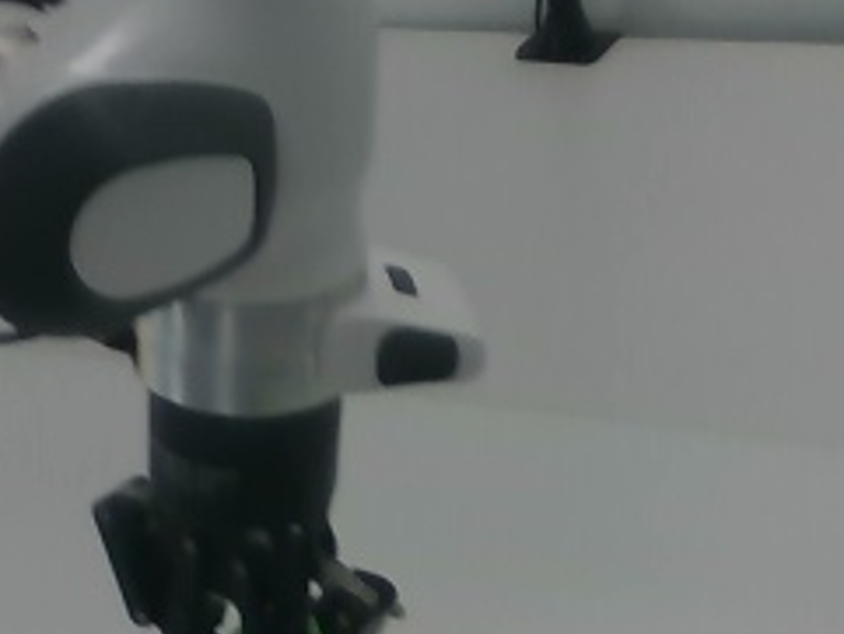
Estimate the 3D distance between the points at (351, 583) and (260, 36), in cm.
22.9
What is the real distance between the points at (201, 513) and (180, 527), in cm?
5.0
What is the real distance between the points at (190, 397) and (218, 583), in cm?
10.9
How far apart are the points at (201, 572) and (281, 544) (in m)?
0.05
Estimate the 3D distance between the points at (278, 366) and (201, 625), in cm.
16.7
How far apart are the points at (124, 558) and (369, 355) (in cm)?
16.3
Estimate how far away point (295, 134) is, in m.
0.71
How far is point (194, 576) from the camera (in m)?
0.85
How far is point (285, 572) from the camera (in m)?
0.82
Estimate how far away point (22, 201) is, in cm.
64.9
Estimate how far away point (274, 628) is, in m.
0.85
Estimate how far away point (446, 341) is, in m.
0.78
